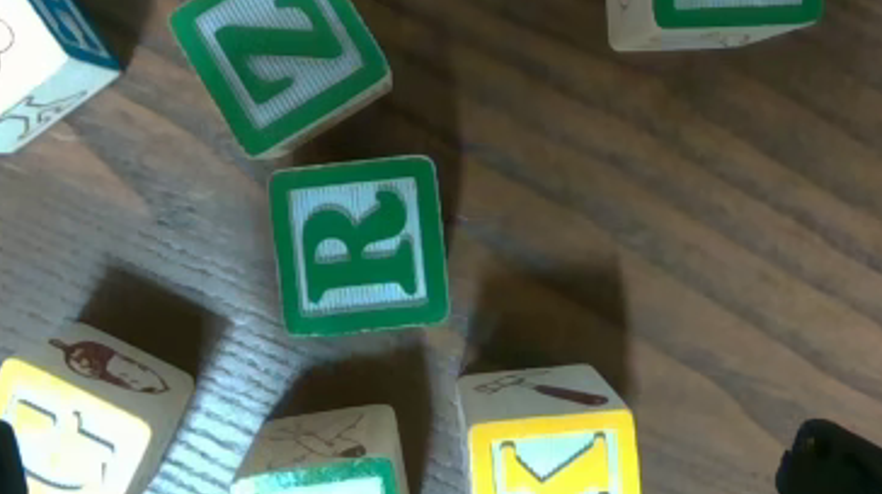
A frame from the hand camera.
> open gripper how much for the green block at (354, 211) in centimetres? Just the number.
2.9
